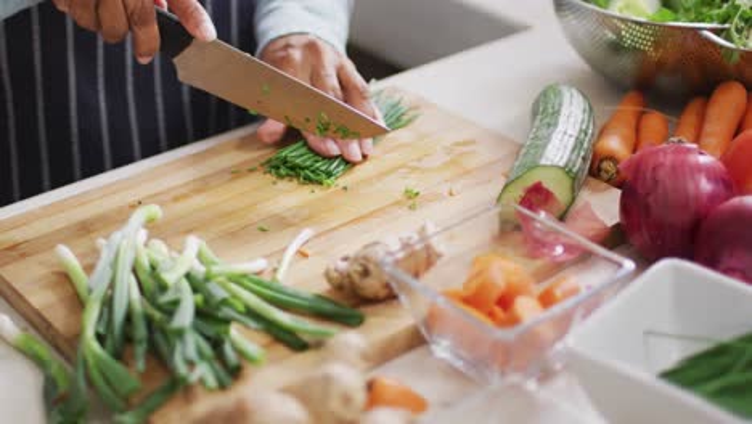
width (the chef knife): 0.04m.
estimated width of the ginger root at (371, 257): 0.04m.
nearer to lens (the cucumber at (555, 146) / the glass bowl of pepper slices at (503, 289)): The glass bowl of pepper slices.
